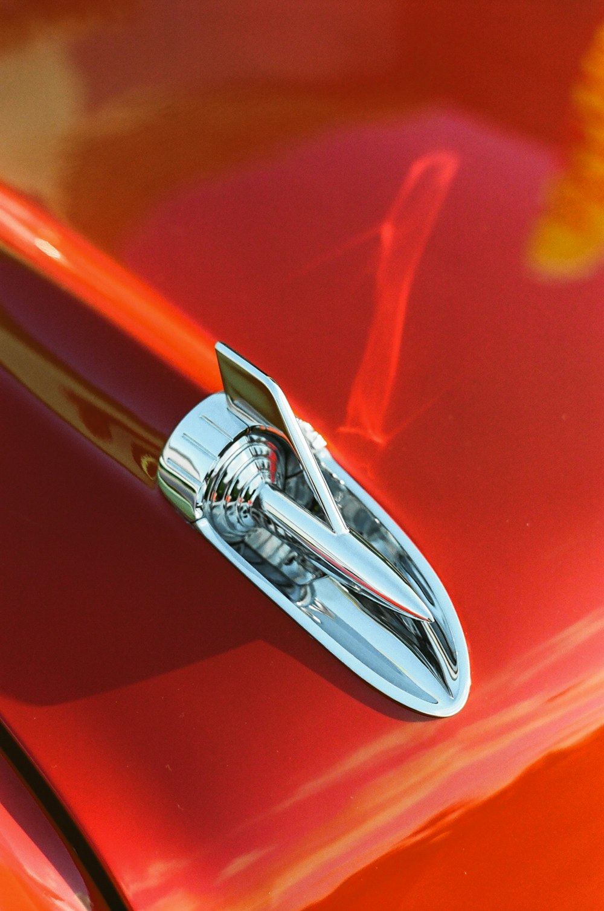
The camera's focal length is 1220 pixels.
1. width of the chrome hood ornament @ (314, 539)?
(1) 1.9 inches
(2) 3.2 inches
2
